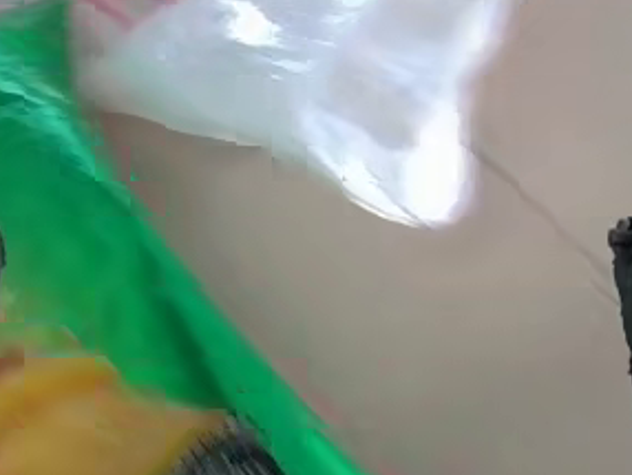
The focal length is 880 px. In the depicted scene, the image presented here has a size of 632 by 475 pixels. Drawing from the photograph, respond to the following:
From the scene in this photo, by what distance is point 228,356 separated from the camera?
14.8 cm

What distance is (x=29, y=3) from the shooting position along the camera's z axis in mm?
216

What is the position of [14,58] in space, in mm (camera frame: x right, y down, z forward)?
(-69, -41, 192)

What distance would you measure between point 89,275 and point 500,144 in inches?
3.91

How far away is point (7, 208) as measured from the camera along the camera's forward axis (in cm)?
16.8

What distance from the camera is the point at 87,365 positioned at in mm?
145

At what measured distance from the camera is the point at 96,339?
0.149m

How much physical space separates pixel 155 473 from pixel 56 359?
0.087 feet

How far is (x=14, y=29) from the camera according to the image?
20.0 centimetres

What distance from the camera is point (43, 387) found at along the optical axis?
0.463 feet

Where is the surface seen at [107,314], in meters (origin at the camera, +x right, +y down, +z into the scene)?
(-0.037, 0.014, 0.152)

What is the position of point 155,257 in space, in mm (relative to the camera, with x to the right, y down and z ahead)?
(-29, 4, 158)

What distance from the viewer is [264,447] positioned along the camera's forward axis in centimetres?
13.8

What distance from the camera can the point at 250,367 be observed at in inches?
5.77
